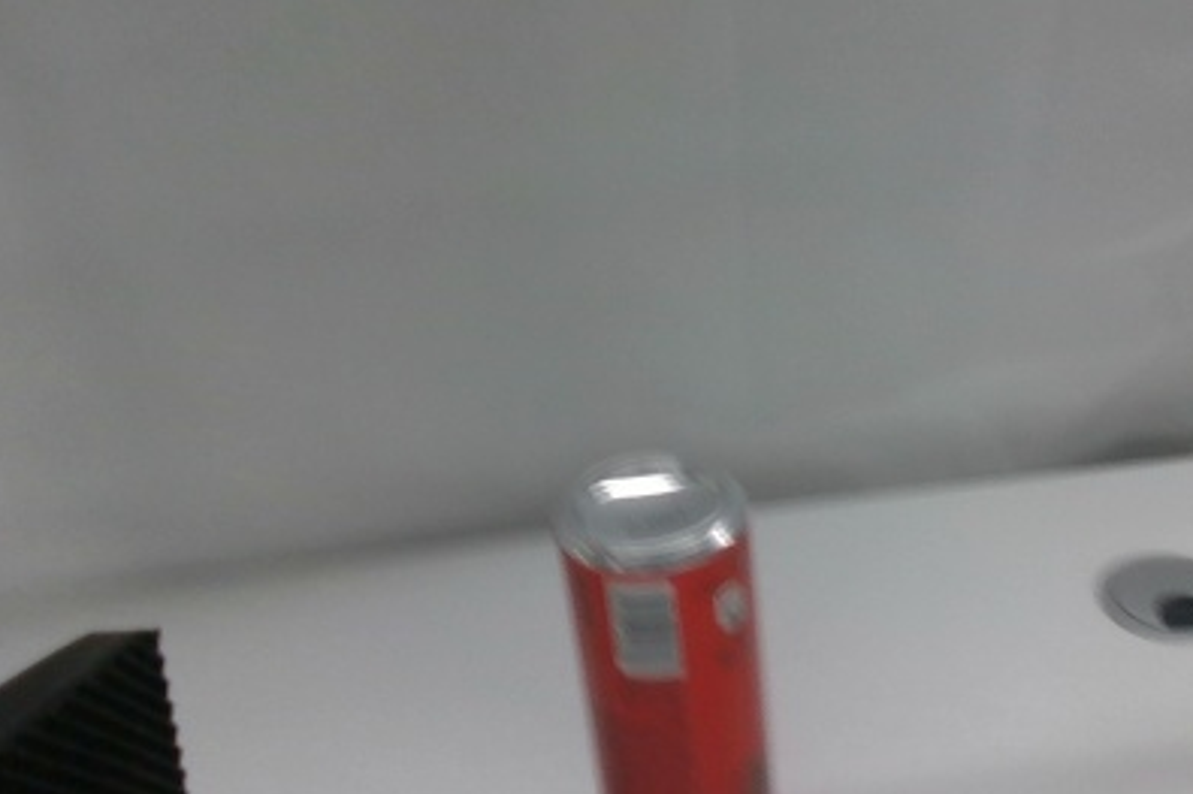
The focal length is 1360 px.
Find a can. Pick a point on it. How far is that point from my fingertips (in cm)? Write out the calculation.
Where the fingertips would meet: at (766, 723), depth ≈ 11.9 cm
Can: at (653, 526), depth ≈ 37.2 cm
Ahead = object depth - fingertip depth = 37.2 - 11.9 = 25.3 cm
Right of the fingertips ≈ -1.5 cm
Down from the fingertips ≈ 1.5 cm
Distance = sqrt(ahead^2 + right^2 + down^2) = sqrt(25.3^2 + (-1.5)^2 + 1.5^2) = 25.4 cm
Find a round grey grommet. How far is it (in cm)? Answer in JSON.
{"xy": [1170, 599], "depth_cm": 54.3}
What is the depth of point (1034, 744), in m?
0.483
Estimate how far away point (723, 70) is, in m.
0.568
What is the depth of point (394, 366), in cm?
60.8
